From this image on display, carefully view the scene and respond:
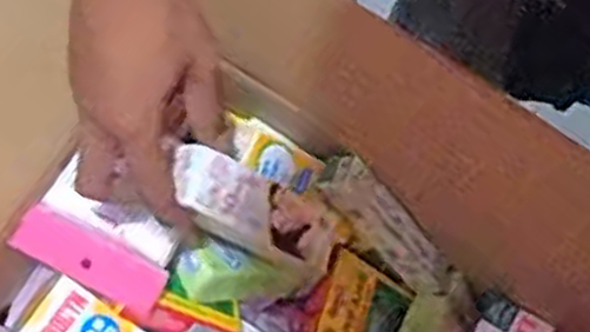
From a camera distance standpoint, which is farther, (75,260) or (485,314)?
(485,314)

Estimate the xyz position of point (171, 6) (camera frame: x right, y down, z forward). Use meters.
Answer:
(-0.063, -0.081, 0.441)

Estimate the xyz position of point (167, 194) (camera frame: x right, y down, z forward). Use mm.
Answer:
(-72, 16, 498)

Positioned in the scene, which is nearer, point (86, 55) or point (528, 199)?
point (86, 55)

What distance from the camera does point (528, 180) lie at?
681 mm

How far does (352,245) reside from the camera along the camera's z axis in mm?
680

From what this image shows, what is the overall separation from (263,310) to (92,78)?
10.43 inches

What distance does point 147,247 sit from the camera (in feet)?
1.839

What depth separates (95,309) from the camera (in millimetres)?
570

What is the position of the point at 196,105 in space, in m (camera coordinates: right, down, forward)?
(-0.056, -0.034, 0.494)

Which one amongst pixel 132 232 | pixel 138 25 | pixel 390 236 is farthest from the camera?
pixel 390 236

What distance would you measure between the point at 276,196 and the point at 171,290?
104 mm

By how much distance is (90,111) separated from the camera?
473 mm

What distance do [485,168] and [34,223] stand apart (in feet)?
1.114

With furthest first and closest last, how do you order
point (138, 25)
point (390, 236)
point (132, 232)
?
point (390, 236) → point (132, 232) → point (138, 25)

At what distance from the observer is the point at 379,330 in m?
0.663

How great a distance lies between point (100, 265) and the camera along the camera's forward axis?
56.9cm

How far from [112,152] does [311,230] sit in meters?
0.146

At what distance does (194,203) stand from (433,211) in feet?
0.804

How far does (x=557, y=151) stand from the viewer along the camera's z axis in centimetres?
67.8

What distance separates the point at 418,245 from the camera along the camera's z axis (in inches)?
26.25

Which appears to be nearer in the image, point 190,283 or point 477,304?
point 190,283

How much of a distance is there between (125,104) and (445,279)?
0.319 metres
